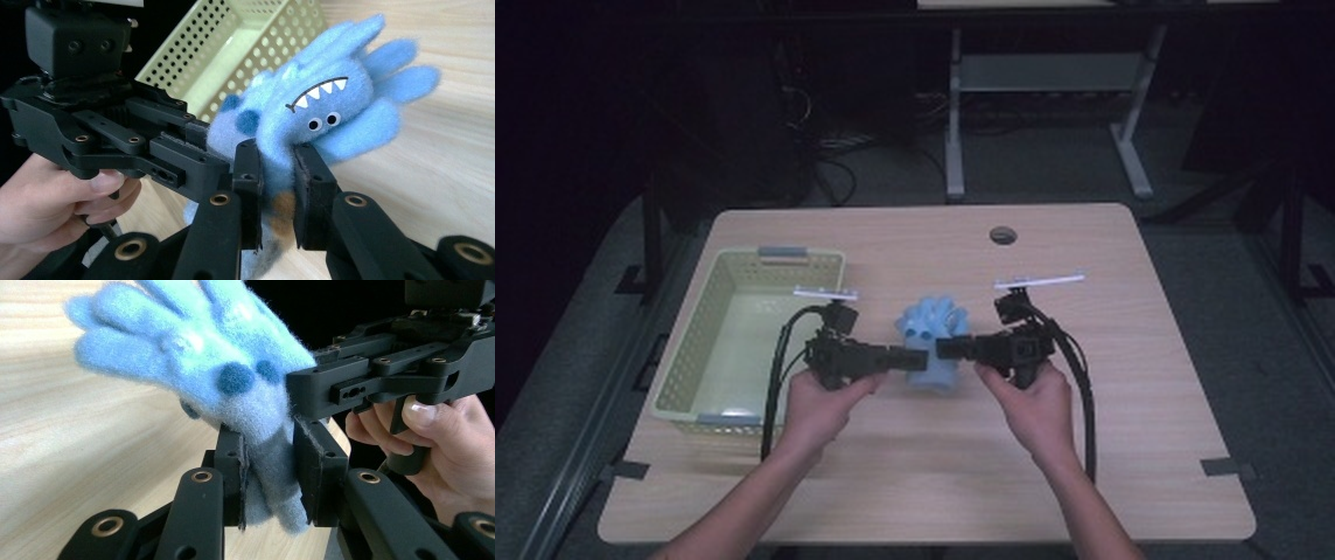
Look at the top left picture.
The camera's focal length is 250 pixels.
> the basket near (245, 35) or the blue plush monster near (327, 110) nearer to camera
Answer in a sentence.
The blue plush monster is closest.
> How far away does the spot at pixel (285, 180) sit from the point where this was shot? Tell me briefly.
3.6 inches, roughly.
> What depth does the camera see the spot at pixel (462, 91) at? Tell me briefly.
Depth: 8.1 inches.
